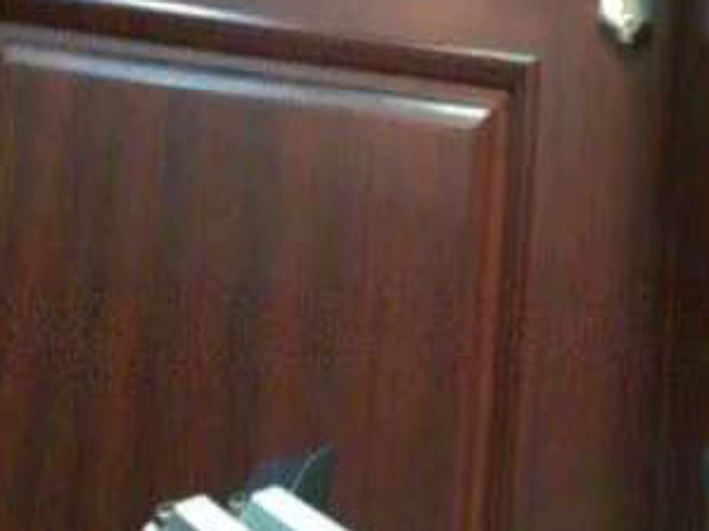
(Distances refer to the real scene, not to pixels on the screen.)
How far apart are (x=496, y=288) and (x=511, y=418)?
7.7cm

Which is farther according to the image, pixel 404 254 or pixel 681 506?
pixel 404 254

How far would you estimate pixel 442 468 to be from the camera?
1.962ft

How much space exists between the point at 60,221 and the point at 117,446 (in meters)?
0.13

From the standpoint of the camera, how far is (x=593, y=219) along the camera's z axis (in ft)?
1.96

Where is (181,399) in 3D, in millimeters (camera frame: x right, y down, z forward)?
(-124, 74, 612)

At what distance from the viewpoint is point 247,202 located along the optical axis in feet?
2.02

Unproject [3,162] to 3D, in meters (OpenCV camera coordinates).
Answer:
(-0.256, -0.059, 0.625)

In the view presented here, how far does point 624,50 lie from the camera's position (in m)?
0.60

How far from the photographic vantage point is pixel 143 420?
0.61 meters

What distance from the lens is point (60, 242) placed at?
62.1 centimetres

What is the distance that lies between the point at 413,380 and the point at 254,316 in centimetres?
12.7

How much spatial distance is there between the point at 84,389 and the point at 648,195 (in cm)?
44.7

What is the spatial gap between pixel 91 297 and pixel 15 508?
0.12 metres

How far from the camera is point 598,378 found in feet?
1.94

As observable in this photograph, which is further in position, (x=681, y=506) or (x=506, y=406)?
(x=506, y=406)

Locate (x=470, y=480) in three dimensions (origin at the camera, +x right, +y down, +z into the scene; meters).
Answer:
(0.093, 0.124, 0.596)

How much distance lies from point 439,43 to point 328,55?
0.290ft

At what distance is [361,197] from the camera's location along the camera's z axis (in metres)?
0.61

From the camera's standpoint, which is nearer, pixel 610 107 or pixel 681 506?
pixel 681 506

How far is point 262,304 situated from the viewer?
2.005 feet
